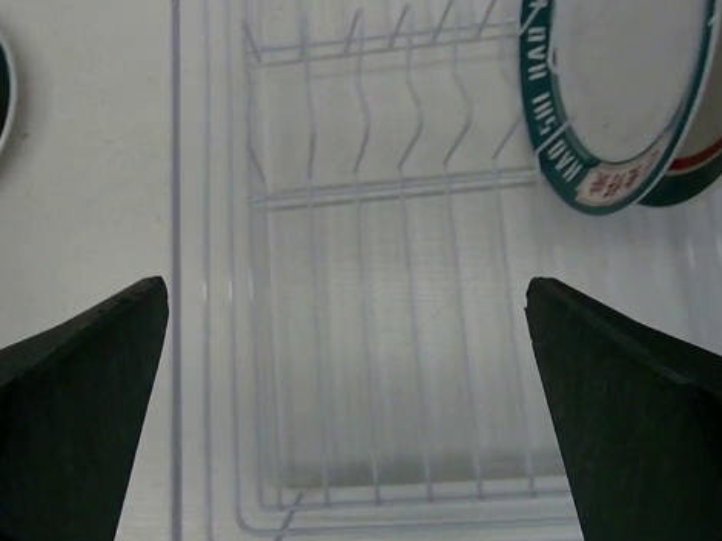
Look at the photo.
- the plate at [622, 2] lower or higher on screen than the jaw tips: higher
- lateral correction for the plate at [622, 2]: right
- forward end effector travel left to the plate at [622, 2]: 7.9 inches
